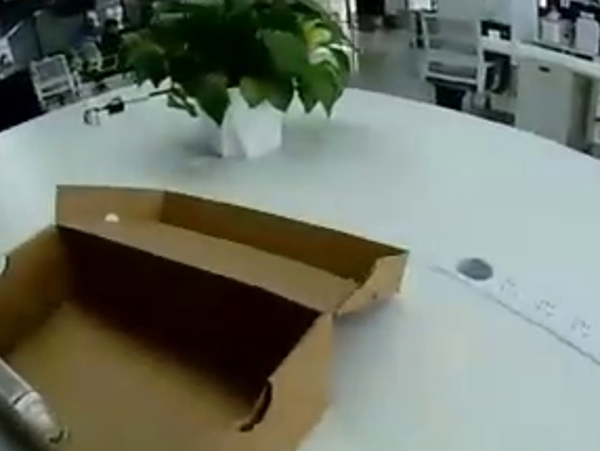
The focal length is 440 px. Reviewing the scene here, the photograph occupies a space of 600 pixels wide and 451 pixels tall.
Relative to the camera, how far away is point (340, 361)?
0.34 m

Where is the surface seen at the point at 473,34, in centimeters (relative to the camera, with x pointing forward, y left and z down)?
(278.2, -125.5, -139.0)

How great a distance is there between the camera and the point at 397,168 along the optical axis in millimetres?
674

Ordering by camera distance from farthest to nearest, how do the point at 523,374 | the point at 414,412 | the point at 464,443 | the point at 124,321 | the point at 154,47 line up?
the point at 154,47
the point at 124,321
the point at 523,374
the point at 414,412
the point at 464,443

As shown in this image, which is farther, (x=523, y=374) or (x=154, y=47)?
(x=154, y=47)

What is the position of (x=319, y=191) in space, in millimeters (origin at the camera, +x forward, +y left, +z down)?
(610, -28, -47)

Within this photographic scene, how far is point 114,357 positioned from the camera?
1.120 feet

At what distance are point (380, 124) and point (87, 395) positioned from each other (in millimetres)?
753

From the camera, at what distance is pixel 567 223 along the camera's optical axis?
1.731 feet

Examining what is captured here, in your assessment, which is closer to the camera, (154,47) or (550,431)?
(550,431)

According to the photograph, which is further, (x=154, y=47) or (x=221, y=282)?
(x=154, y=47)

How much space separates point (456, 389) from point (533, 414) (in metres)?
0.07

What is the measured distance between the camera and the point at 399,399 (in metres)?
0.30

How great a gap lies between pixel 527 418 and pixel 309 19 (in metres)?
0.60

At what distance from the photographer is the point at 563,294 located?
40.0cm

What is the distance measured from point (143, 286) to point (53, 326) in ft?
0.41

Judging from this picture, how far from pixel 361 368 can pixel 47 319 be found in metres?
0.31

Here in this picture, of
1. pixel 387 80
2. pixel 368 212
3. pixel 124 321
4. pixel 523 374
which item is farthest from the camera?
pixel 387 80

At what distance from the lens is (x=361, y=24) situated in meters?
5.87

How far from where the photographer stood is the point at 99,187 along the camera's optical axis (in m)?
0.43

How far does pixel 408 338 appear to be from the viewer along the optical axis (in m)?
0.35

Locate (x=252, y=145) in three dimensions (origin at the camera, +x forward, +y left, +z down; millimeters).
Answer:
(740, 76, -136)

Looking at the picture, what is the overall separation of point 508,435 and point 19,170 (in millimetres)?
1051
